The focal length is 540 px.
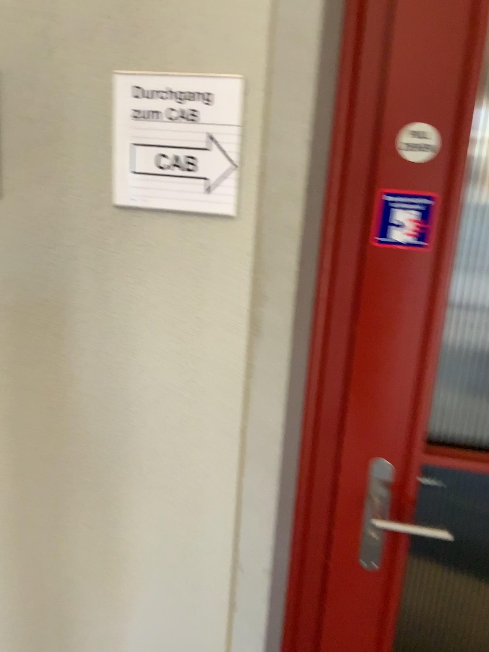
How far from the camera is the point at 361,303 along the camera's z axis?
95cm

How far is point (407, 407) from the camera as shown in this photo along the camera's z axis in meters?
0.94

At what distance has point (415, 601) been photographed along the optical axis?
0.98m

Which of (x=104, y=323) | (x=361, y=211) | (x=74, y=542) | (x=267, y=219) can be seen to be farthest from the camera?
(x=74, y=542)

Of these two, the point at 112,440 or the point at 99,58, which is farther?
the point at 112,440

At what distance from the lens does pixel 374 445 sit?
99cm

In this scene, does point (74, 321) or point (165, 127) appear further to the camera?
point (74, 321)

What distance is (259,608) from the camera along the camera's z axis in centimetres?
101

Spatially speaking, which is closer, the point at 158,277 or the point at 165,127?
the point at 165,127

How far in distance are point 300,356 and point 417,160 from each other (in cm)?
37

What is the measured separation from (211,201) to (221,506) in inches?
22.2

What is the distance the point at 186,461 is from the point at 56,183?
555 mm

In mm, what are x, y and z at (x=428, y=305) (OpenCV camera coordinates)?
(306, -22, 898)

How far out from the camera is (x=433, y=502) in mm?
938

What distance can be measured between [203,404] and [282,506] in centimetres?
24

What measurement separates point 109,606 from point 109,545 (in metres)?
0.15

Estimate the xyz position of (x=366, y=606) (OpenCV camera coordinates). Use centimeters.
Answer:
(24, 56, 105)

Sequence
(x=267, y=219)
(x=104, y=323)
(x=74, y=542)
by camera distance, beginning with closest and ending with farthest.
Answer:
(x=267, y=219), (x=104, y=323), (x=74, y=542)

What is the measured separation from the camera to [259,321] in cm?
88

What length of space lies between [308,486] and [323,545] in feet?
0.44

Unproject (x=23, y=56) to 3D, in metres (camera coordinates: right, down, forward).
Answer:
(-0.37, -0.44, 0.91)

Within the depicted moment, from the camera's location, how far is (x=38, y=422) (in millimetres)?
1066

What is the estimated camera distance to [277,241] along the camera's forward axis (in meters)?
0.86
